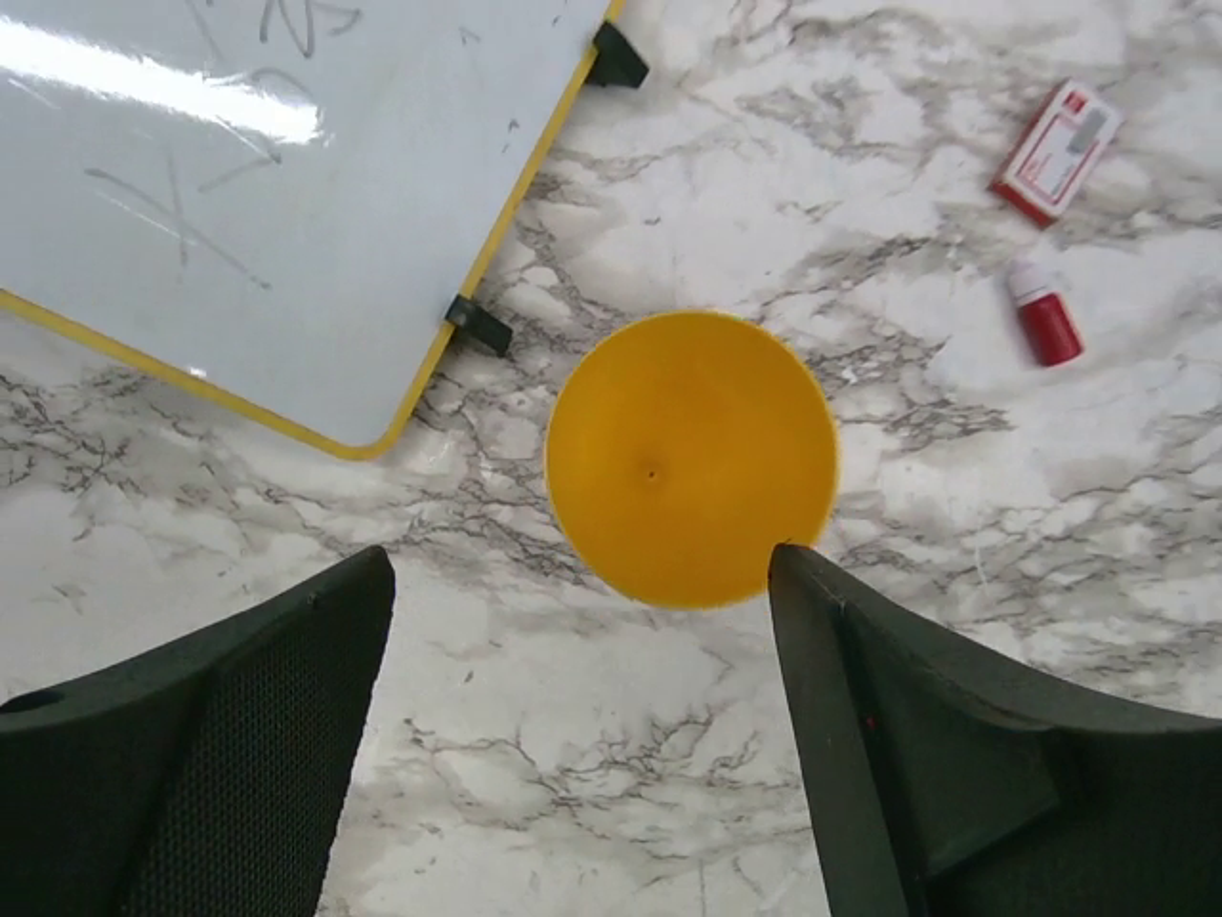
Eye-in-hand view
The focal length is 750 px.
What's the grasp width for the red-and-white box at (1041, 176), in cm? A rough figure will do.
Roughly 4 cm.
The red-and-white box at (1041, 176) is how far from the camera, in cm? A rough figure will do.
Roughly 38 cm.
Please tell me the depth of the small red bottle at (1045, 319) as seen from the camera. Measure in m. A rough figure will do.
Roughly 0.37 m.
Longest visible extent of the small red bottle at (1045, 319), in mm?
Roughly 57 mm.
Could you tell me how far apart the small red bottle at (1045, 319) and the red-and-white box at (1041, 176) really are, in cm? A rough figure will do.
Roughly 7 cm.
